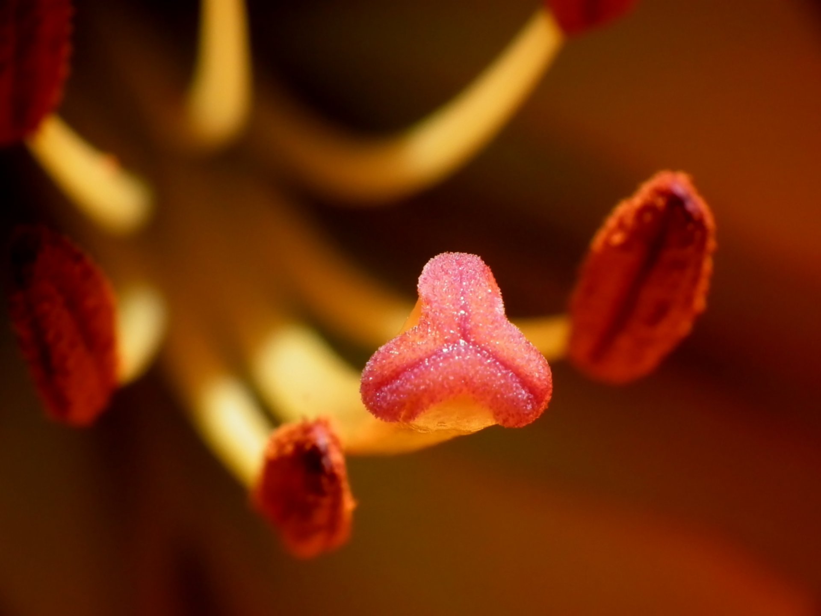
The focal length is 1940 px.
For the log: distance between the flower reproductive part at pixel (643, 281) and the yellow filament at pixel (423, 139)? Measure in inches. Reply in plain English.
About 0.6 in, straight-line.

